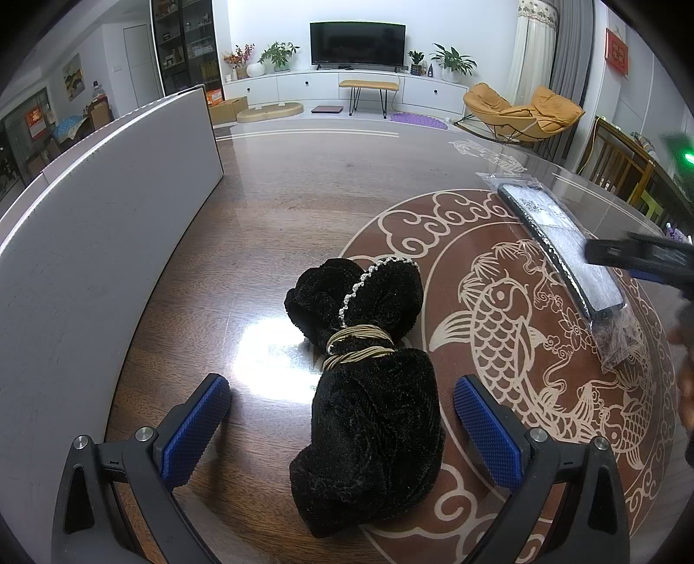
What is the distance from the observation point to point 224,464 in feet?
0.306

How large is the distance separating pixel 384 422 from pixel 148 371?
128 millimetres

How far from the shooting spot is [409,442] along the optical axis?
0.069 m

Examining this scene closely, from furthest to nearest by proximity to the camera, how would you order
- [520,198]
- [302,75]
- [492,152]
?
[302,75] > [492,152] > [520,198]

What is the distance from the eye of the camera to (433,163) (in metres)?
0.250

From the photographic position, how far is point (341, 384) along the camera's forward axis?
2.99 inches

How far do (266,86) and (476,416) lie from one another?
3032 millimetres

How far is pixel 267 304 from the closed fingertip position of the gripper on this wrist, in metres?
0.053

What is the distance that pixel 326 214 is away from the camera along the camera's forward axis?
19.0cm

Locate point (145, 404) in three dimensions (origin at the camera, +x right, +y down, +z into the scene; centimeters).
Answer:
(-10.3, 5.5, 10.6)

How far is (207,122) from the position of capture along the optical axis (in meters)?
0.179

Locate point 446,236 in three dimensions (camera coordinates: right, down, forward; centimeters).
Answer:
(7.6, -4.6, 17.7)

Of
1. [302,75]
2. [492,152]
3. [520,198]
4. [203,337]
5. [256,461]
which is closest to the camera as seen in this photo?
[256,461]

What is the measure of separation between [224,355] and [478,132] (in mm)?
2392

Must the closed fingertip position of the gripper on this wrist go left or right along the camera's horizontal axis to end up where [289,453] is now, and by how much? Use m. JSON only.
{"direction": "left", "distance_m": 0.021}

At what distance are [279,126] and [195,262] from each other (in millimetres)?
291

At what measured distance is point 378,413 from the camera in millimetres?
71

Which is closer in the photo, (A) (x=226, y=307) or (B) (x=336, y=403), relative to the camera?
(B) (x=336, y=403)

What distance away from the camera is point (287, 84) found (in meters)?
1.977

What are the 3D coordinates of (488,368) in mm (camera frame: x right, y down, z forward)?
(76, 35, 119)

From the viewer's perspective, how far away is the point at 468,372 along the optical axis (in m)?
0.119

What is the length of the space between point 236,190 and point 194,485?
228 mm

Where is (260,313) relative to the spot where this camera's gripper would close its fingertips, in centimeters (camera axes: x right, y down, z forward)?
(-4.3, -2.8, 0.9)

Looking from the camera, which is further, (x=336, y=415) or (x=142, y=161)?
(x=142, y=161)

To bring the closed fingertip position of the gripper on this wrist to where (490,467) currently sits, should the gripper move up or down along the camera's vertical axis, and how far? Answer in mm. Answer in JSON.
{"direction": "down", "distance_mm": 21}

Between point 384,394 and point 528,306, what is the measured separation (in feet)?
0.423
